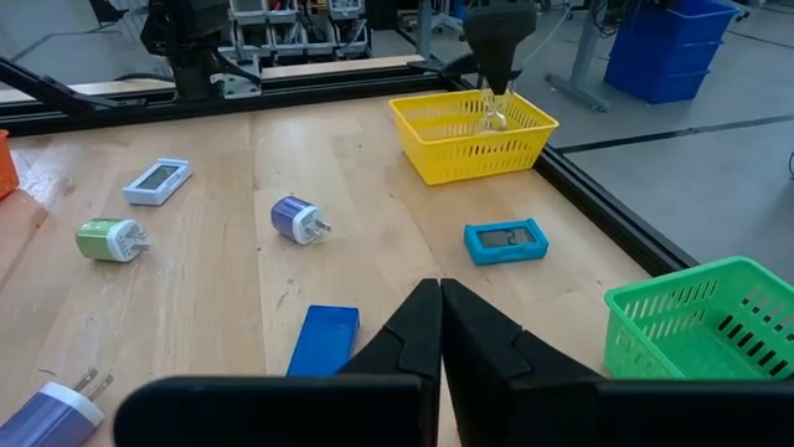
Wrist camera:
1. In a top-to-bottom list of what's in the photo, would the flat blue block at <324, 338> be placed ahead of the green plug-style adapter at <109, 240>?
no
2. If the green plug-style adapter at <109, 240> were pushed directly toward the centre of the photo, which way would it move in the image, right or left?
right
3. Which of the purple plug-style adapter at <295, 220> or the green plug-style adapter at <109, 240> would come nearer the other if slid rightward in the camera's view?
the green plug-style adapter
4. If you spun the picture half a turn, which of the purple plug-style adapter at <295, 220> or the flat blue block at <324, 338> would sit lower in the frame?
the purple plug-style adapter
